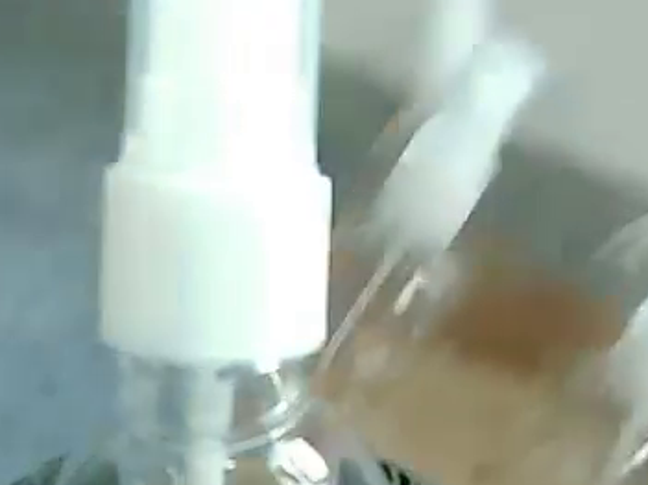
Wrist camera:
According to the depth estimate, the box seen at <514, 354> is 32.7 centimetres from the camera.
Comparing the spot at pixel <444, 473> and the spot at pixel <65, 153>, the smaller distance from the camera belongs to the spot at pixel <444, 473>.
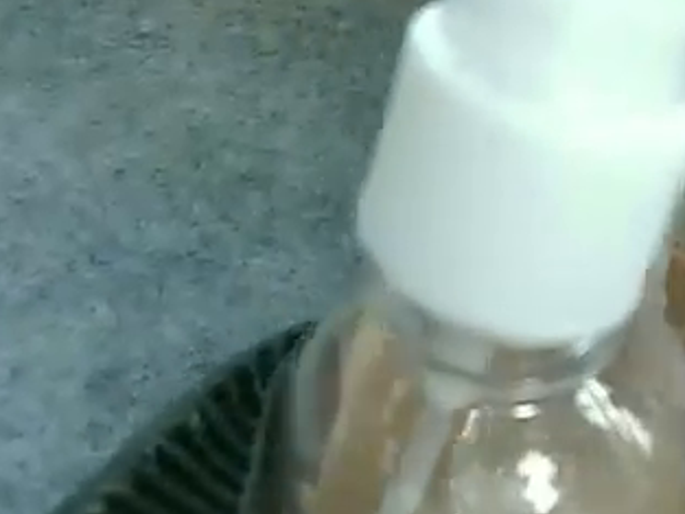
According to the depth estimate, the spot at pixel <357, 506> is 9.3 centimetres from the camera.
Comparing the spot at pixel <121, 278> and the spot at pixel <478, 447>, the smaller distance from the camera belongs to the spot at pixel <478, 447>.
